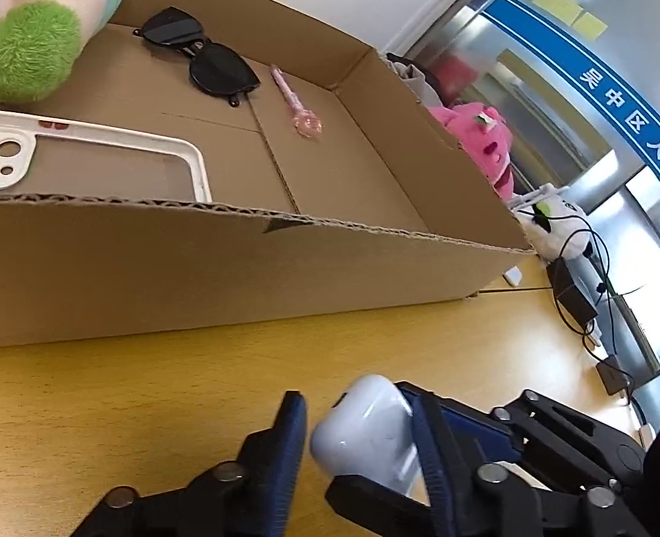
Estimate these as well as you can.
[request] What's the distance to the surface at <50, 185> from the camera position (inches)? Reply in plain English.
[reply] The surface at <50, 185> has a depth from the camera of 5.3 inches.
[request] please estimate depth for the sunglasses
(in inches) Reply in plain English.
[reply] In this image, the depth of the sunglasses is roughly 10.6 inches.
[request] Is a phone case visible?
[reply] yes
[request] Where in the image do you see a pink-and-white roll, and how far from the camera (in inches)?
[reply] I don't see the pink-and-white roll anywhere in the frame.
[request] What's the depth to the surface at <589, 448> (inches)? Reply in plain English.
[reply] The scene depth at the surface at <589, 448> is 4.6 inches.
